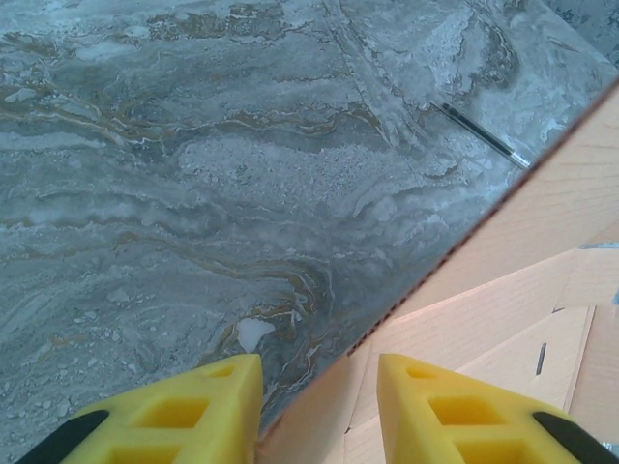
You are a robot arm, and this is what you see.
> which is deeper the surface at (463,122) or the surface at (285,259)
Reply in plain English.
Comparing how far the surface at (463,122) and the surface at (285,259) are from the camera, the farther is the surface at (463,122).
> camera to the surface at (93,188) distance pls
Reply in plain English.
The distance from the camera to the surface at (93,188) is 22.4 centimeters.
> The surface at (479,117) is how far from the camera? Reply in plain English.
The depth of the surface at (479,117) is 36.6 centimeters.
